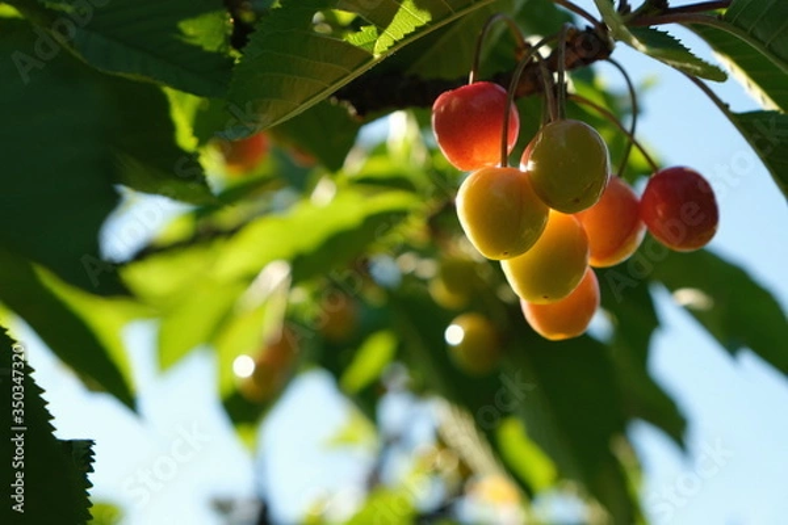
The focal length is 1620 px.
Operator: Not the length, the width: how wide is the ripening cherry at pixel [501, 211]? Answer in mm. Roughly is fine.
Robot: 20mm
Operator: Does the red cherry at pixel [473, 125] measure less than 50mm from side to side? Reply YES or NO.
Robot: YES
Operator: What's the depth of the cherry stem at pixel [512, 95] in this frame? Answer in mm. Roughly is fine.
Robot: 365mm
